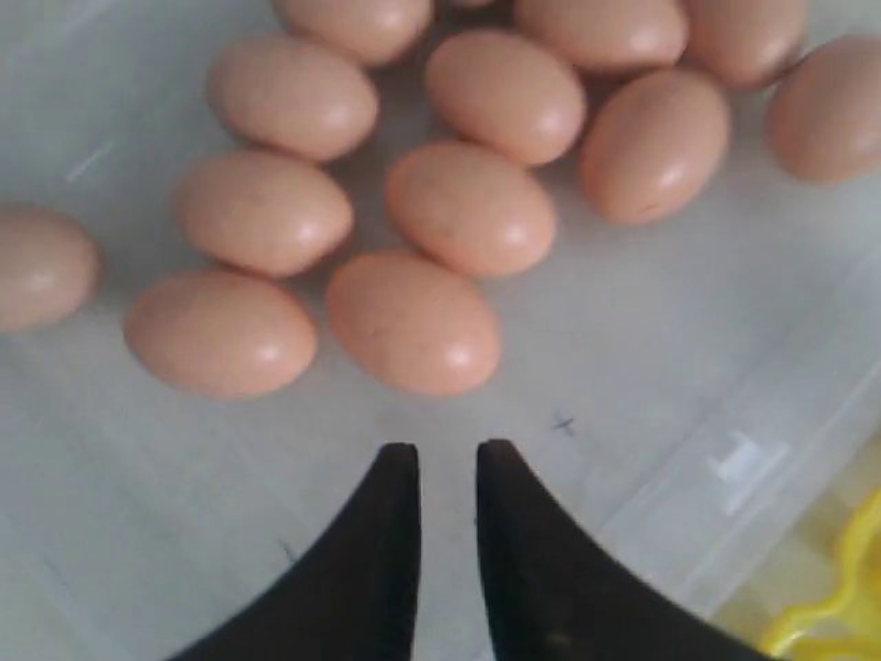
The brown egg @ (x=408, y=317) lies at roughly 201mm from the camera.
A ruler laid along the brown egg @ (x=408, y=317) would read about 58mm.
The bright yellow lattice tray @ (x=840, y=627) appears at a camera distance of 221mm.
